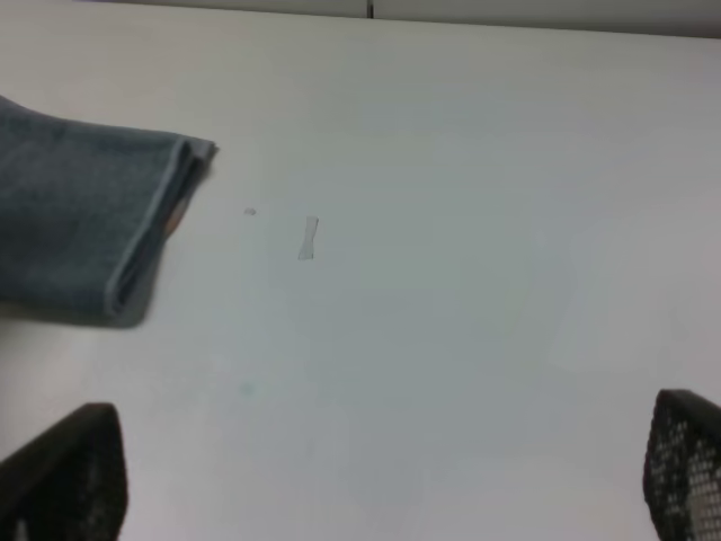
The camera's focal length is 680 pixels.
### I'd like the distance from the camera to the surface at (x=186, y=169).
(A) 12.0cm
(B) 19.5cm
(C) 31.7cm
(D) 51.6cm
(D)

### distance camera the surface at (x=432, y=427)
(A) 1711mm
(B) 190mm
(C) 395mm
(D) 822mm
(C)

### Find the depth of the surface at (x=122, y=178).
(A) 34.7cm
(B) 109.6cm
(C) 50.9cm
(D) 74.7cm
(C)

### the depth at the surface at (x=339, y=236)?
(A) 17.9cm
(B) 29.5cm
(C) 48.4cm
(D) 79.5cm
(C)

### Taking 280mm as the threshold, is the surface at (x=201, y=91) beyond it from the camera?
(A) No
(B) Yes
(B)

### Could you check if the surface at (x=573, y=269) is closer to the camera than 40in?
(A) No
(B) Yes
(B)

